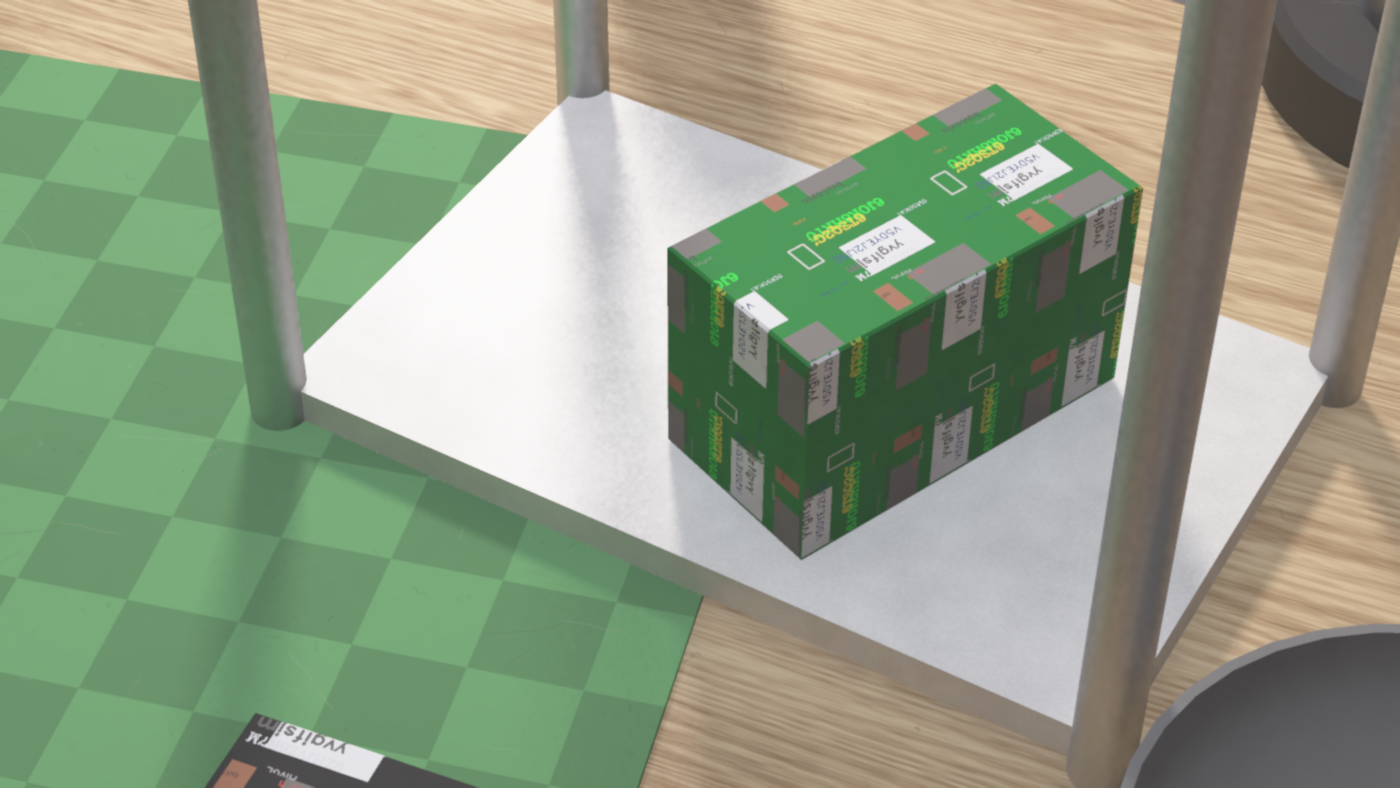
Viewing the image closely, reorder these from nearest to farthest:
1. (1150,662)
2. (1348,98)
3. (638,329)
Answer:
1. (1150,662)
2. (638,329)
3. (1348,98)

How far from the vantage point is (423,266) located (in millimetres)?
841

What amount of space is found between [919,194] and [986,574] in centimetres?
10.7

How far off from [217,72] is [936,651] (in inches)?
9.72

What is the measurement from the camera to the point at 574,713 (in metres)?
0.726

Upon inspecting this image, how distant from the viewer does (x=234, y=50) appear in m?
0.709

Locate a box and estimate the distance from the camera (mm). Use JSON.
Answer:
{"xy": [897, 315], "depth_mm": 713}

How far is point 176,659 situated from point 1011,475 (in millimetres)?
242

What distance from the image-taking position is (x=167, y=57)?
37.13 inches

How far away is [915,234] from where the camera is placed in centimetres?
73.7

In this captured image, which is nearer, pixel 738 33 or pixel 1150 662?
pixel 1150 662

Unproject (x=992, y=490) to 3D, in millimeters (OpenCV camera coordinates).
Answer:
(84, 28, 771)

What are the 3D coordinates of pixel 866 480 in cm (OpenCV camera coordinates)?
(4.6, 2.4, 74.8)

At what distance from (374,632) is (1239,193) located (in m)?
0.291

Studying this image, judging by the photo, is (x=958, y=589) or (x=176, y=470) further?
(x=176, y=470)

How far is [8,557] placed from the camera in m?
0.767

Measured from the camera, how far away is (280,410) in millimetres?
799

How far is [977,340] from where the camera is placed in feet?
2.439
